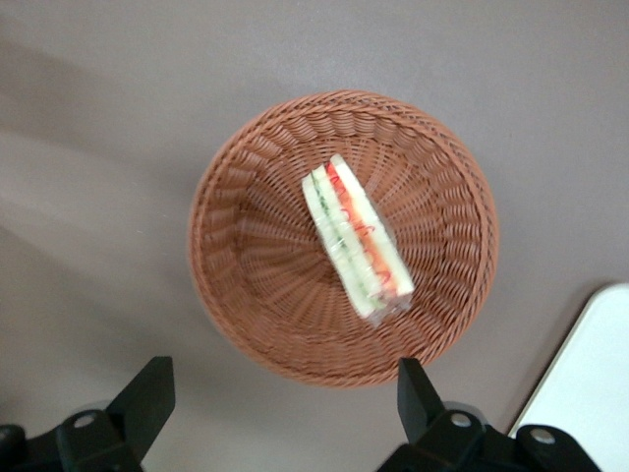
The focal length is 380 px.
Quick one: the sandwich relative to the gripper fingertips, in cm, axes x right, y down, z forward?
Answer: [4.4, -5.6, 15.1]
